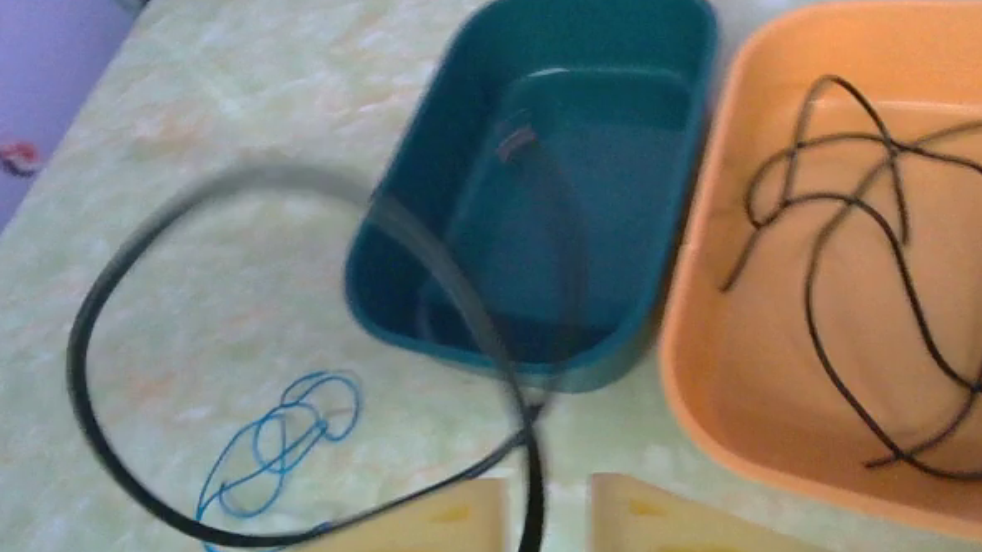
<question>How much more forward travel do the fingers need to be level with the orange tray located at 733,356? [millimeters]</question>
<answer>197</answer>
<question>To center the gripper on the orange tray located at 733,356, go left or right?</question>
<answer>right</answer>
